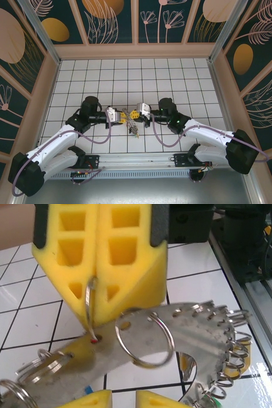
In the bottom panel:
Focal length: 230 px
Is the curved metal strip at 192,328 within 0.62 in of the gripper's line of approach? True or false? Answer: false
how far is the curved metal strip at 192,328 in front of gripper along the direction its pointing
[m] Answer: 0.02 m
